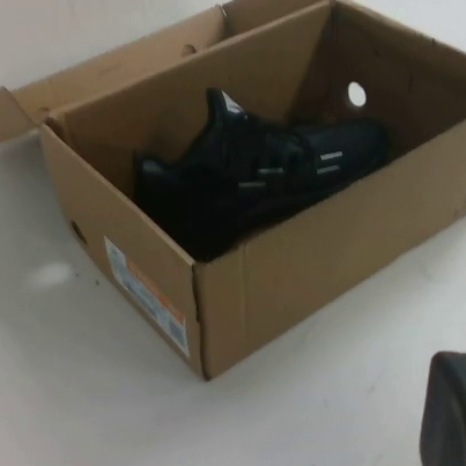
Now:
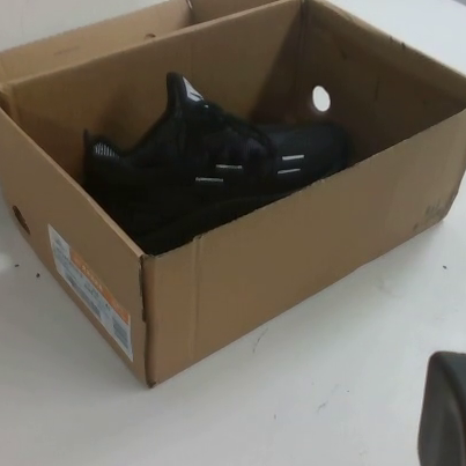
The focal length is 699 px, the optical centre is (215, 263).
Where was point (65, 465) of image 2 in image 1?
[135, 458]
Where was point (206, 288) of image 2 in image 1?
[254, 288]
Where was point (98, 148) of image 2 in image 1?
[147, 164]
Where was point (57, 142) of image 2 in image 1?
[108, 159]
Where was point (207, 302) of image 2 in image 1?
[256, 301]
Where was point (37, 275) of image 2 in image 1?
[96, 282]
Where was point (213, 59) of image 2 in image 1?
[249, 68]
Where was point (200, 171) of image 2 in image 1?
[243, 177]
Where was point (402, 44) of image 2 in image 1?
[433, 40]
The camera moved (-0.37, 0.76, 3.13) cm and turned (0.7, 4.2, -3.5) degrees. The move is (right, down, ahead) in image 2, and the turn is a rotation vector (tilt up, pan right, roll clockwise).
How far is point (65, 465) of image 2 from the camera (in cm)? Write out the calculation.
In image 1: (135, 458)
Lens distortion: small
With the camera's turn undone = (135, 458) rotated by (-0.7, -4.2, 3.5) degrees = (70, 463)
Disparity in x = 70 - 65 = 5 px, too small to triangulate
Depth ≈ 43.2 cm
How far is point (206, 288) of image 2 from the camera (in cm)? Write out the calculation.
In image 1: (254, 288)
Lens distortion: small
With the camera's turn undone = (254, 288) rotated by (-0.7, -4.2, 3.5) degrees = (201, 297)
Disparity in y = 297 - 288 = 9 px, too small to triangulate
Depth ≈ 43.2 cm
